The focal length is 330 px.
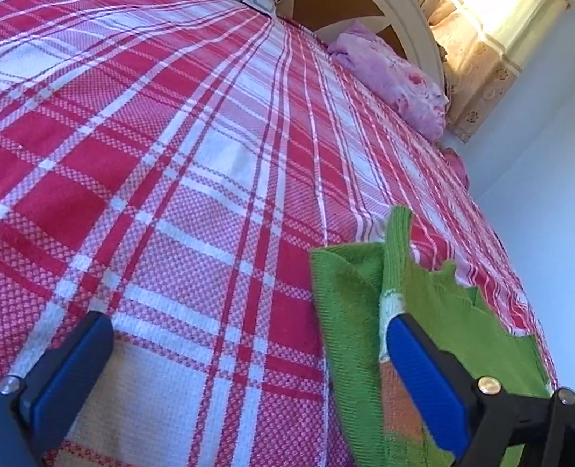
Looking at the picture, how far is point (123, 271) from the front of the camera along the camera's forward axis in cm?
11.9

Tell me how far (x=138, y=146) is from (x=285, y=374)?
143 mm

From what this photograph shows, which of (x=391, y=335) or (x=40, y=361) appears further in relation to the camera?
(x=391, y=335)

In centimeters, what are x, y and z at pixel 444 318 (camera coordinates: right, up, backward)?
(13.1, -7.0, -24.4)

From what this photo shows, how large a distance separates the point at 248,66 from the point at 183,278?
35.7 cm

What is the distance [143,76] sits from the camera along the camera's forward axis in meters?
0.219

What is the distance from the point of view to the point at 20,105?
0.128 m

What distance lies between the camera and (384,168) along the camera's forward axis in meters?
0.471

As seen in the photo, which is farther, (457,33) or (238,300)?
(457,33)

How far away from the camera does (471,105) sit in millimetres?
1602

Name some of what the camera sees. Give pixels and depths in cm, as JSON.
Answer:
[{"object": "bedspread", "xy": [96, 124], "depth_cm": 15.8}, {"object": "garment", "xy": [446, 312], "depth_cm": 25.2}, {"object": "pink pillow", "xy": [397, 81], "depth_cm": 115.1}]

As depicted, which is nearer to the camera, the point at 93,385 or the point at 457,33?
the point at 93,385

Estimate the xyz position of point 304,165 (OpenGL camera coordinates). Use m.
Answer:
(0.016, 0.058, -0.280)

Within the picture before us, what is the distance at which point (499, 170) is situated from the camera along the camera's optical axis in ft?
6.213

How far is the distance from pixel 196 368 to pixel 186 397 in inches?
0.51

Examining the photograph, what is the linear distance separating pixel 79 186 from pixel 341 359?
0.489 ft

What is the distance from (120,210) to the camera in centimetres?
13.5

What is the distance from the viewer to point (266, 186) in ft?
0.728
